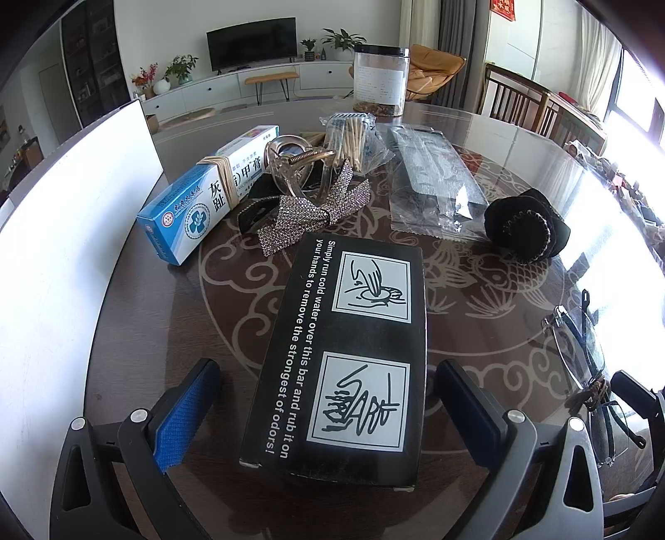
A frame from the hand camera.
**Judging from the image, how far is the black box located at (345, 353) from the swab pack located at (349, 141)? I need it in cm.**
21.3 centimetres.

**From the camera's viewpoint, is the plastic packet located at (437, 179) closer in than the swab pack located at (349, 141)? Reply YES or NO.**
YES.

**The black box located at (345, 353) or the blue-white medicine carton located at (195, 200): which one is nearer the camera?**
The black box.

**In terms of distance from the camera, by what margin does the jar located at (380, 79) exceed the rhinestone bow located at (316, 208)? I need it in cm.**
12.9 centimetres.

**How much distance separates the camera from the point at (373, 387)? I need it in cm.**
7.8 centimetres.

